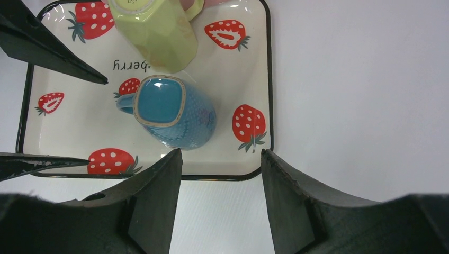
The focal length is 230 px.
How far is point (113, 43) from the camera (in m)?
0.343
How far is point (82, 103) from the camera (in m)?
0.333
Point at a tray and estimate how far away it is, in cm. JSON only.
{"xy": [75, 125], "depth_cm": 32.8}
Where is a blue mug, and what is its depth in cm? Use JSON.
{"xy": [169, 106], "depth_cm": 21.1}
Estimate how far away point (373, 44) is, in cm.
30.9
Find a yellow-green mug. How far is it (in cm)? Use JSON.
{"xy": [152, 20], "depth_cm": 22.7}
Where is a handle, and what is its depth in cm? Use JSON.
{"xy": [125, 101], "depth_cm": 25.6}
